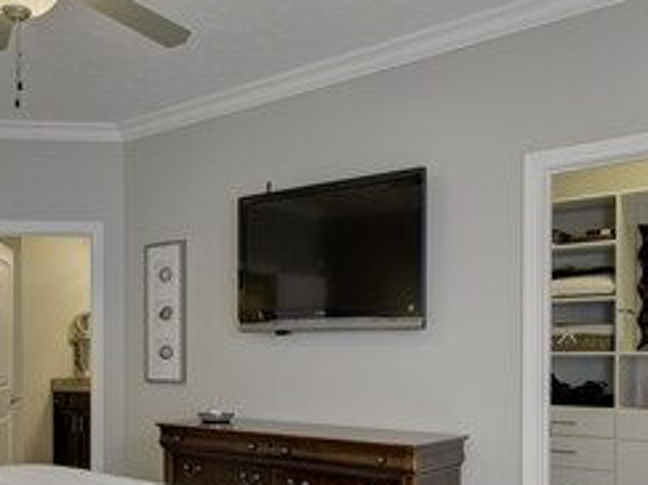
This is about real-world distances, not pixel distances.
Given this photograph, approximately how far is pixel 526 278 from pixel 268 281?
1313 mm

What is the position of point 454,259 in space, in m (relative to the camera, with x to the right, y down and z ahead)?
(0.56, 0.09, 3.50)

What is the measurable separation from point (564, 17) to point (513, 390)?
1.51m

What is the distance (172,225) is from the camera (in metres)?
4.56

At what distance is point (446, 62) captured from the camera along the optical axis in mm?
3656

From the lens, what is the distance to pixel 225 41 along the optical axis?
365 cm

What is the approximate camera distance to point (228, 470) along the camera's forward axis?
11.4 ft

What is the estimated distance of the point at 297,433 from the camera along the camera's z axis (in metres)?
3.34

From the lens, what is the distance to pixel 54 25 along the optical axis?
3.41 metres

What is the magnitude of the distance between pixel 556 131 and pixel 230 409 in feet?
7.01

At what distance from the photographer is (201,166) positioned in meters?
4.48

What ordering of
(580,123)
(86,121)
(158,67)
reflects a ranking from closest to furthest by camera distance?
(580,123) < (158,67) < (86,121)

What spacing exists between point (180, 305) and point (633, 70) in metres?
2.57

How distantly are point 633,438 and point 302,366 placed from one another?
1903 millimetres

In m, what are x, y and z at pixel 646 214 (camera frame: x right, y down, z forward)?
(1.86, -0.13, 4.78)

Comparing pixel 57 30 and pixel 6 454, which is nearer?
pixel 57 30

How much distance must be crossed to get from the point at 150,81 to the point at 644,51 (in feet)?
7.51

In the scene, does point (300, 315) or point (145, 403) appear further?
point (145, 403)

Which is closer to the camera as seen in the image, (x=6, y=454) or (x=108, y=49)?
(x=108, y=49)

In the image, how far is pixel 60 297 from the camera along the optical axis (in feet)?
21.7

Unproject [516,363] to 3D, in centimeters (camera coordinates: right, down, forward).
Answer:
(79, 52, 328)

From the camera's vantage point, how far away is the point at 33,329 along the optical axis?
20.5 feet

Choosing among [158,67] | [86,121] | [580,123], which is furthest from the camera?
[86,121]
